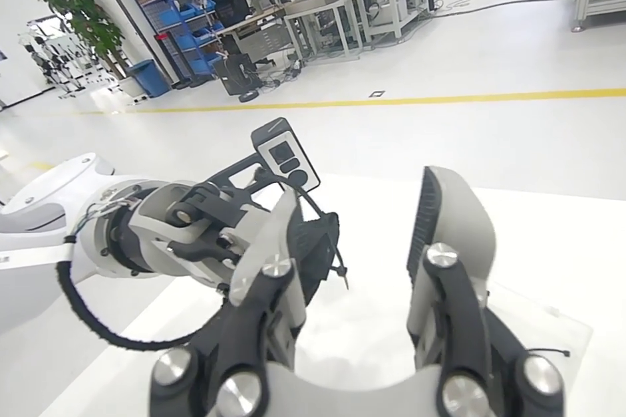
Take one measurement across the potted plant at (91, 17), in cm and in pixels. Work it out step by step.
Real span ≈ 51.6 cm
Edges: (75, 33), (101, 8)
Apparent span = √((101 - 75)² + (33 - 8)²) = 36 px
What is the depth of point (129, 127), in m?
3.808
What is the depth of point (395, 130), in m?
2.087
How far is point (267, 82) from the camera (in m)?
3.692
